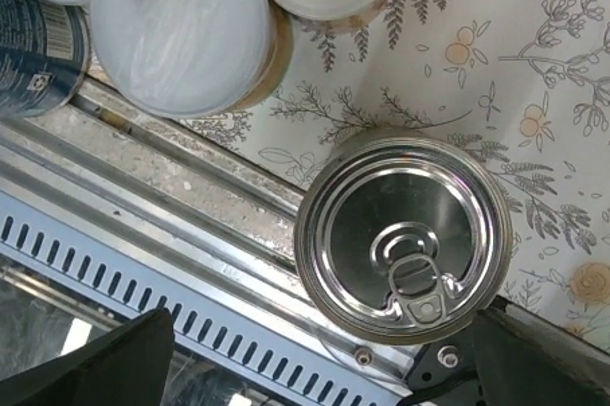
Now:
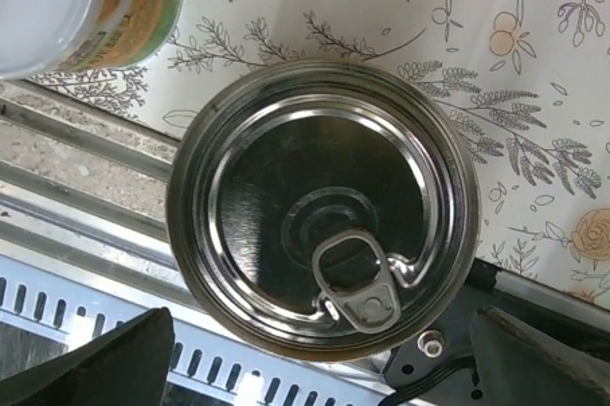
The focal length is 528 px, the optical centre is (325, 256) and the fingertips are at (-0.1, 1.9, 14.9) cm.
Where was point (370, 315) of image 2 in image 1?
[424, 315]
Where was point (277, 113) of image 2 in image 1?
[382, 168]
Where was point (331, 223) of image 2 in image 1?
[406, 247]
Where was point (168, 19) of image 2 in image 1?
[279, 80]
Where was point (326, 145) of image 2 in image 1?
[411, 193]
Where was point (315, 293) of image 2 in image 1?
[387, 295]
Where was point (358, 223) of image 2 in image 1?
[424, 249]
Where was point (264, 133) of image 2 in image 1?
[370, 180]
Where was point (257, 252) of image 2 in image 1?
[350, 259]
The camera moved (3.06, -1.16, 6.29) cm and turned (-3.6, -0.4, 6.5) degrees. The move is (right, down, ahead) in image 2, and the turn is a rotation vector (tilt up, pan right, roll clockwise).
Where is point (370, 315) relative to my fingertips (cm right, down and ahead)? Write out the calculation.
Same point in image 1: (424, 315)
Lens distortion: small
Corrected for the turn = (424, 315) rotated by (3.6, 0.4, -6.5) degrees = (432, 270)
Parallax in x = 432 - 370 = 62 px
Pixels from centre = 432 - 325 = 107 px
Depth = (focal length * move right - pixels from centre * move ahead) / parallax = (528 * 3.06 - 107 * 6.29) / 62 = (1615.68 - 673.03) / 62 = 942.65 / 62 = 15.2 cm
Right of the camera = (x - centre x) * depth / focal length = (370 - 325) * 15.2 / 528 = 1.3 cm
Down from the camera = (y - centre y) * depth / focal length = (315 - 256) * 15.2 / 528 = 1.7 cm
From the fingertips = (right, down, depth) - fingertips = (1.3, 1.7, 15.2) - (-0.1, 1.9, 14.9) = (1.4, -0.2, 0.3) cm
Would the fingertips close on that exact spot? yes
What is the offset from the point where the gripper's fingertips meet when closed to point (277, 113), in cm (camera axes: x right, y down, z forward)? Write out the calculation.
Same point in image 1: (382, 168)
Lens distortion: small
Corrected for the turn = (382, 168) rotated by (3.6, 0.4, -6.5) degrees = (374, 127)
Parallax in x = 374 - 277 = 97 px
Pixels from centre = 374 - 325 = 49 px
Depth = (focal length * move right - pixels from centre * move ahead) / parallax = (528 * 3.06 - 49 * 6.29) / 97 = (1615.68 - 308.21) / 97 = 1307.47 / 97 = 13.5 cm
Right of the camera = (x - centre x) * depth / focal length = (277 - 325) * 13.5 / 528 = -1.2 cm
Down from the camera = (y - centre y) * depth / focal length = (113 - 256) * 13.5 / 528 = -3.7 cm
From the fingertips = (right, down, depth) - fingertips = (-1.2, -3.7, 13.5) - (-0.1, 1.9, 14.9) = (-1.1, -5.6, -1.4) cm
Would the fingertips close on that exact spot? no
